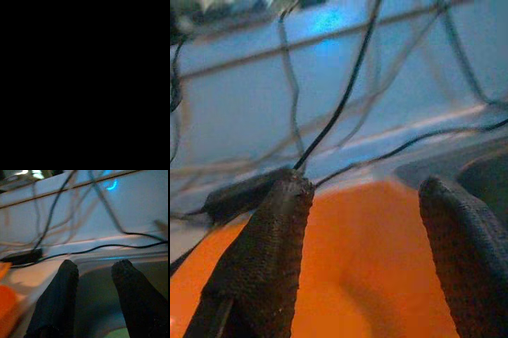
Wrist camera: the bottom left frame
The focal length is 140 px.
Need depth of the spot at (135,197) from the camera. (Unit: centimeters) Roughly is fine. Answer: 36 cm
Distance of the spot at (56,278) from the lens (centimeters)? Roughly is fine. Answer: 8 cm
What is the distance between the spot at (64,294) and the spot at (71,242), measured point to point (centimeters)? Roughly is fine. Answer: 41 cm
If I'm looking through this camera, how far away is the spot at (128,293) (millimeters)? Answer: 75 mm
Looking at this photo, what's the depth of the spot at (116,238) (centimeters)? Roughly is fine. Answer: 41 cm
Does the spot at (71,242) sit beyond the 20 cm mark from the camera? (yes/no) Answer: yes
